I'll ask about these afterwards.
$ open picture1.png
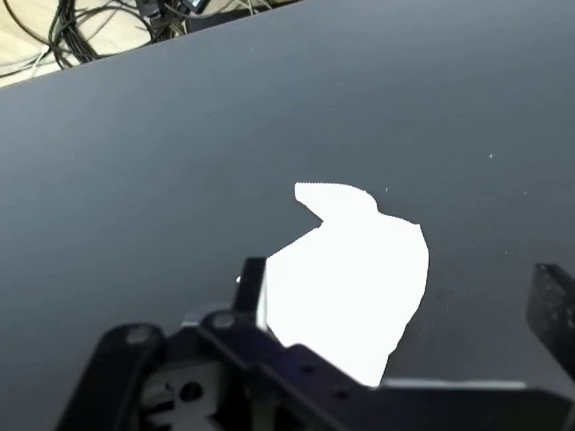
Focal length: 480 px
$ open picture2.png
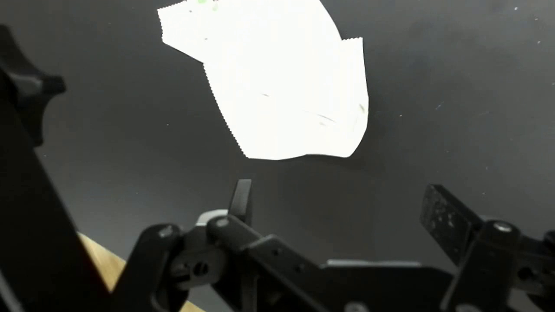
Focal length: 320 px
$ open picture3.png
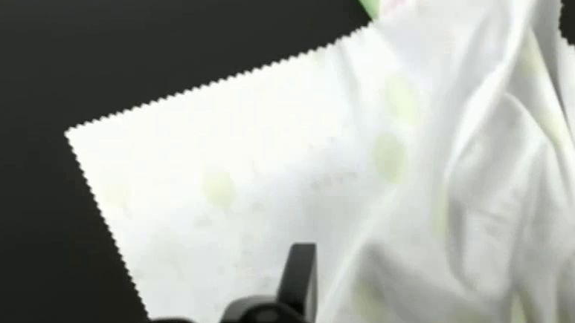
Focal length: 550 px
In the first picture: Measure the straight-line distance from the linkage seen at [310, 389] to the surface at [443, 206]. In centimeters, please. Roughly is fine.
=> about 49 centimetres
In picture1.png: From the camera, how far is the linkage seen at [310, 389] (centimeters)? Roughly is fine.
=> about 9 centimetres
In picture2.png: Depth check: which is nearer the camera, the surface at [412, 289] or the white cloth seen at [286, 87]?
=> the surface at [412, 289]
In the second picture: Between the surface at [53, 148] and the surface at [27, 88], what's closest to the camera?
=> the surface at [27, 88]
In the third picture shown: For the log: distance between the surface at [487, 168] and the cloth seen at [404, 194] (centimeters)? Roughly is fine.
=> about 3 centimetres
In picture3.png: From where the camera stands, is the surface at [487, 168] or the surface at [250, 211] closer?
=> the surface at [487, 168]
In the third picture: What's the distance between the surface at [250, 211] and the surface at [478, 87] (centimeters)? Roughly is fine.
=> about 9 centimetres
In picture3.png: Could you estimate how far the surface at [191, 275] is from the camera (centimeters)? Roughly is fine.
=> about 22 centimetres
